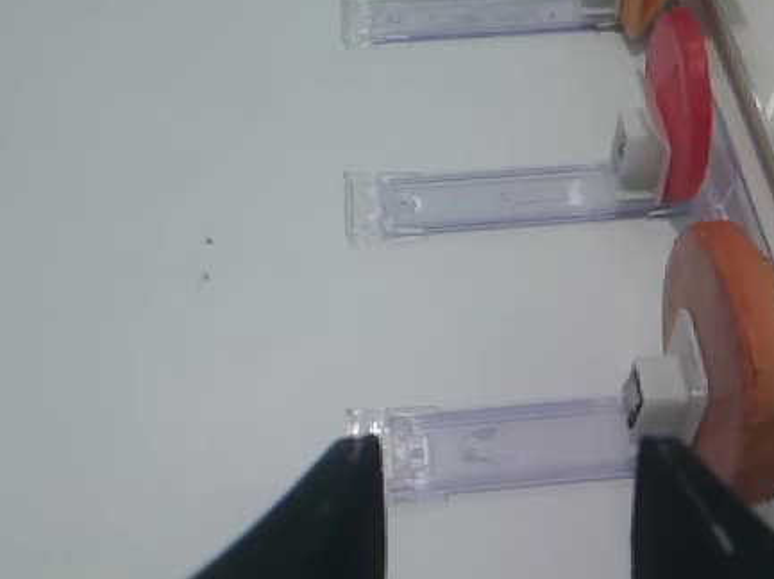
<question>Measure the gap from the fingertips to the domed bun at 742,351. (Unit: cm) Round it. Spell it out.</question>
<answer>fifteen centimetres</answer>
